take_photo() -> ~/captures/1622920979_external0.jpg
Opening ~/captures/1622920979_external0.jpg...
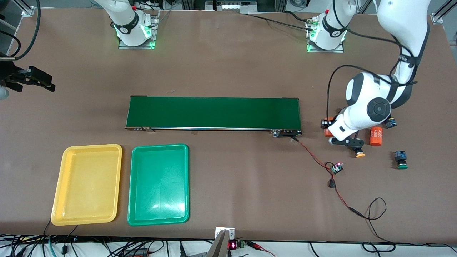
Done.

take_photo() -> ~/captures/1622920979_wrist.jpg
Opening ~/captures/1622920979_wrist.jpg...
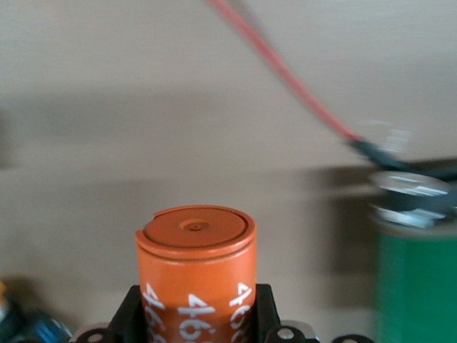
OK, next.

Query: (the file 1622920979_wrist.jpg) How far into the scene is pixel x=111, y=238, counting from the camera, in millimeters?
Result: Around 256mm
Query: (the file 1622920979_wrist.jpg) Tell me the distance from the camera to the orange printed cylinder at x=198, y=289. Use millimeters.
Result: Around 119mm
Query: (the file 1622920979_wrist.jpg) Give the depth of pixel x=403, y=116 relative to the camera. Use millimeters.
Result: Around 233mm
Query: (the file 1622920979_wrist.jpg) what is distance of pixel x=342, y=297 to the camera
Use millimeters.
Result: Around 276mm
